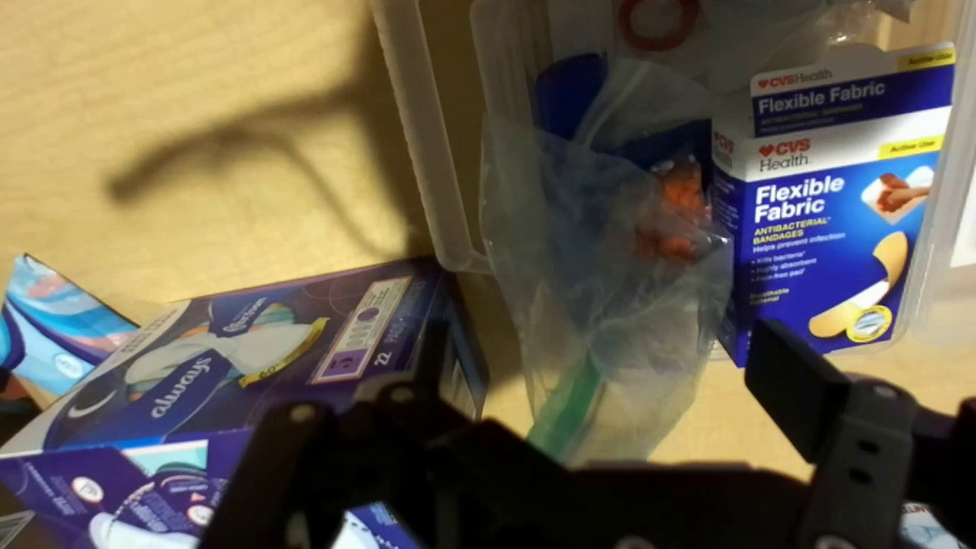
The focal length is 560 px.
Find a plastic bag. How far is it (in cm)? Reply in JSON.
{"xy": [608, 248], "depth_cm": 24.3}
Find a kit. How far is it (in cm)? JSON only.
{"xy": [825, 149], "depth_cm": 20.7}
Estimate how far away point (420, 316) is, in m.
0.267
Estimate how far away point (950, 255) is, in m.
0.272
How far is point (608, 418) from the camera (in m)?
0.235
